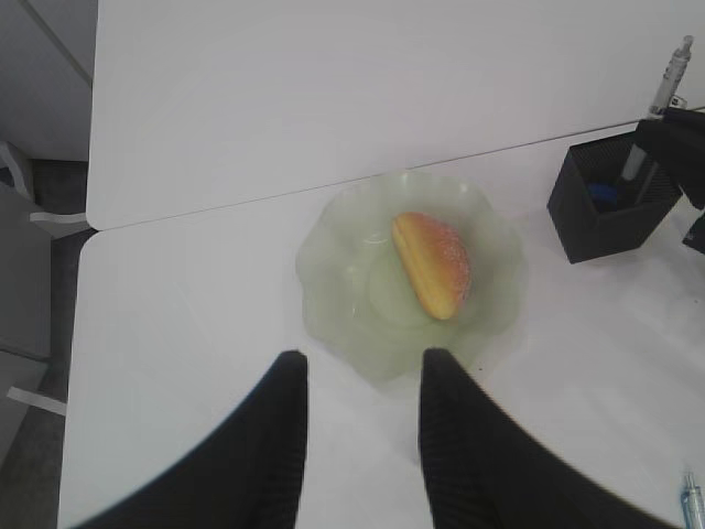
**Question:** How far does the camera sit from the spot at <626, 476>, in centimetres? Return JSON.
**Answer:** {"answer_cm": 47.2}

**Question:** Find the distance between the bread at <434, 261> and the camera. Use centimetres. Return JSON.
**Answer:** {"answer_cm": 51.5}

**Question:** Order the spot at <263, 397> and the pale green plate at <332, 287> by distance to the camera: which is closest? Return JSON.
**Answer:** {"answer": "spot at <263, 397>"}

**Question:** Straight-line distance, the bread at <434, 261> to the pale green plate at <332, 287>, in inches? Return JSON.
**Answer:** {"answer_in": 4.3}

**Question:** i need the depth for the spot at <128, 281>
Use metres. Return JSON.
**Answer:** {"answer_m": 0.629}

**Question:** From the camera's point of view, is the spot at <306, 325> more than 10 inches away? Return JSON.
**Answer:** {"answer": true}

